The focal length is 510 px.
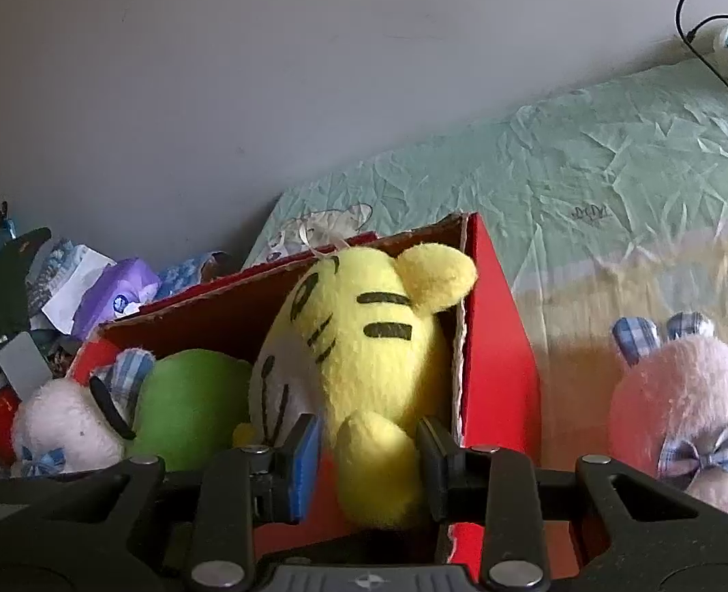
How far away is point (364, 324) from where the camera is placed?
0.571ft

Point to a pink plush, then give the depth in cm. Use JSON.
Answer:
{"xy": [692, 405], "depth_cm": 16.7}

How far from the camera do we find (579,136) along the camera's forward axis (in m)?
0.449

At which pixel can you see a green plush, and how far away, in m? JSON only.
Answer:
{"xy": [195, 398], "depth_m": 0.252}

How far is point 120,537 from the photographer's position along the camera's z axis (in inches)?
2.36

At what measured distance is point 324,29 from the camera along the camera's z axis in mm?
537

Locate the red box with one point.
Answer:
(498, 350)

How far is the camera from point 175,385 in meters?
0.256

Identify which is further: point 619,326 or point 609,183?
point 609,183

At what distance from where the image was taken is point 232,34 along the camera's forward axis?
55.6 cm

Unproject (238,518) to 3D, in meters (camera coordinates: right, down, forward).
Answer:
(-0.018, 0.032, 0.067)

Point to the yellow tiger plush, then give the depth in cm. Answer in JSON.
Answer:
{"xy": [365, 350], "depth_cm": 16.9}

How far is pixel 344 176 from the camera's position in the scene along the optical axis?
0.631 metres

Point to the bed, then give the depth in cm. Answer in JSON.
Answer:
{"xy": [679, 214], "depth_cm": 32.1}

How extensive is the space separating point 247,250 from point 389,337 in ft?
2.184

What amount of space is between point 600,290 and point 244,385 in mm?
234

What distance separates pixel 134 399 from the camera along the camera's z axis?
0.934 ft

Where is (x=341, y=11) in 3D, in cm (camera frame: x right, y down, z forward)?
(-2.7, -32.5, 51.9)

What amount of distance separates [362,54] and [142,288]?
43.1 centimetres

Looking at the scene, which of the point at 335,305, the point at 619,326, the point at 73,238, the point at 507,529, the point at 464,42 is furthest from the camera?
the point at 73,238

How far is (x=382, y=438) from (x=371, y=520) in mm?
22

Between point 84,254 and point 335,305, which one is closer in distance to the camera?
point 335,305
